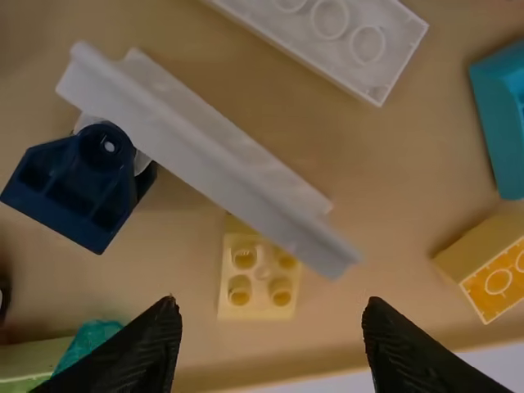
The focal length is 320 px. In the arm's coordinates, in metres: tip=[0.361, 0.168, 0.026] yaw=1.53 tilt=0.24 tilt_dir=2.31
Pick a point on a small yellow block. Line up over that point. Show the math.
Small yellow block: at (485, 262)
Spot straight below the gripper: (253, 255)
Error right in the picture ≈ 0.100 m
Error up in the picture ≈ -0.006 m
Picture right, in the arm's axes = (cos(yaw), sin(yaw)) = (cos(1.53), sin(1.53)) = (0.041, 0.999)
Picture up, in the arm's axes = (-sin(yaw), cos(yaw)) = (-0.999, 0.041)
Move = error right × picture right + error up × picture up = 0.100 × (0.041, 0.999) + (-0.006) × (-0.999, 0.041) = (0.010, 0.100) m
Goal = tip + move = (0.361, 0.168) + (0.010, 0.100) = (0.371, 0.268) m
Length of the move = √(0.010² + 0.100²) = 0.100 m
Lined up already (within 0.02 m)? 0.100 ≥ 0.02, so no
